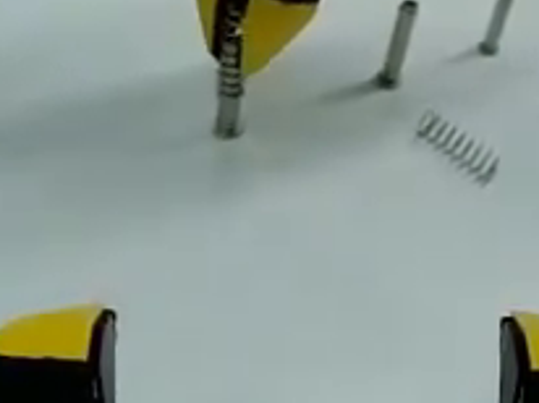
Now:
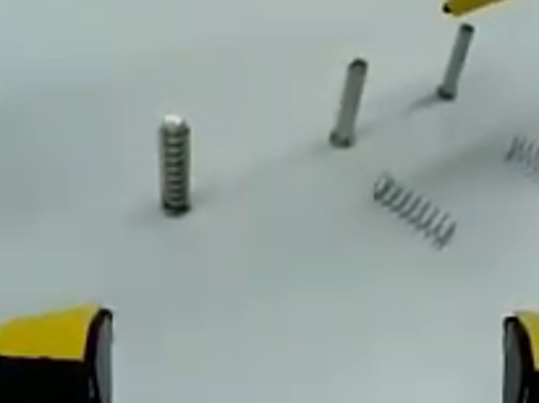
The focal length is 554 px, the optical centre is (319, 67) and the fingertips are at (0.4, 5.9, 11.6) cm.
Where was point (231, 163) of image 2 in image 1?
[279, 97]
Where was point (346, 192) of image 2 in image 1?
[391, 130]
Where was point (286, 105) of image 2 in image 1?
[332, 51]
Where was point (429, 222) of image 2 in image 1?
[472, 160]
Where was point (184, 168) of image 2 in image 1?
[238, 93]
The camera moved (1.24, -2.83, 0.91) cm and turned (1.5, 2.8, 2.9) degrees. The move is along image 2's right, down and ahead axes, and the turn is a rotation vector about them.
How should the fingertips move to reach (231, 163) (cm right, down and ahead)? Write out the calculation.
In image 1: (279, 97)
Lens distortion: small
With the camera's turn undone = (279, 97) rotated by (-1.5, -2.8, -2.9) degrees = (254, 114)
Disparity in y = 114 − 163 = -49 px
Pixels from centre = 114 − 67 = 47 px
Depth = (focal length × move down − pixels from centre × move ahead) / disparity = (554 × (-2.83) − 47 × 0.91) / (-49) = (-1567.82 − 42.77) / (-49) = -1610.59 / (-49) = 32.9 cm
Right of the camera = (x − centre x) × depth / focal length = (231 − 319) × 32.9 / 554 = -5.2 cm
Down from the camera = (y − centre y) × depth / focal length = (163 − 67) × 32.9 / 554 = 5.7 cm
From the fingertips = (right, down, depth) − fingertips = (-5.2, 5.7, 32.9) − (0.4, 5.9, 11.6) = (-5.6, -0.2, 21.3) cm
Between the fingers? no
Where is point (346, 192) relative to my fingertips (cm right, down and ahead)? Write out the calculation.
In image 1: (391, 130)
Lens distortion: small
With the camera's turn undone = (391, 130) rotated by (-1.5, -2.8, -2.9) degrees = (367, 141)
Disparity in y = 141 − 192 = -51 px
Pixels from centre = 141 − 67 = 74 px
Depth = (focal length × move down − pixels from centre × move ahead) / disparity = (554 × (-2.83) − 74 × 0.91) / (-51) = (-1567.82 − 67.34) / (-51) = -1635.16 / (-51) = 32.1 cm
Right of the camera = (x − centre x) × depth / focal length = (346 − 319) × 32.1 / 554 = 1.6 cm
Down from the camera = (y − centre y) × depth / focal length = (192 − 67) × 32.1 / 554 = 7.2 cm
From the fingertips = (right, down, depth) − fingertips = (1.6, 7.2, 32.1) − (0.4, 5.9, 11.6) = (1.2, 1.3, 20.5) cm
Between the fingers? no
